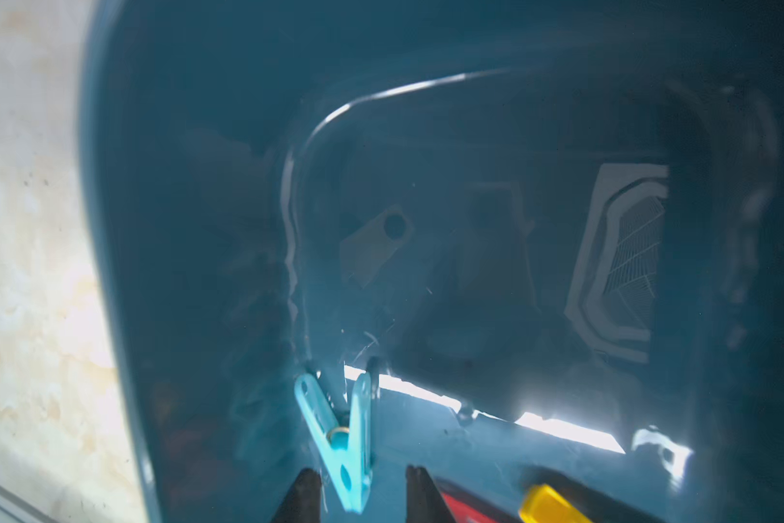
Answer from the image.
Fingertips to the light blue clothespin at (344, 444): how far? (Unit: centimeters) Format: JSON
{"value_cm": 3.5}
